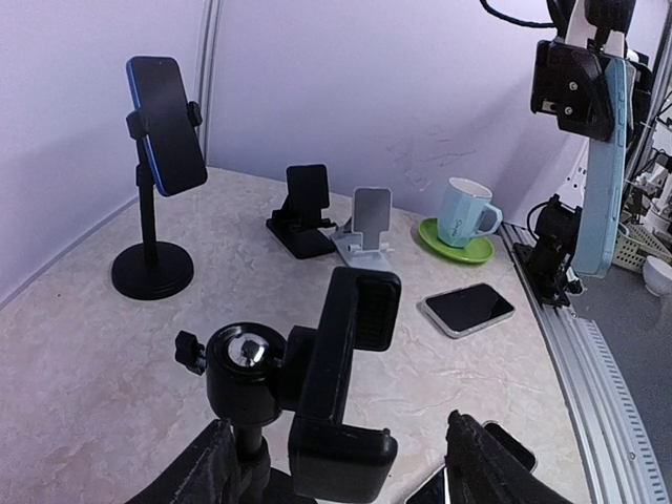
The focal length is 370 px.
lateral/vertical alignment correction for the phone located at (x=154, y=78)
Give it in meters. 0.180 metres left / 0.106 metres up.
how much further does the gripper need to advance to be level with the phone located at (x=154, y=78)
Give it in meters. 0.293 metres.
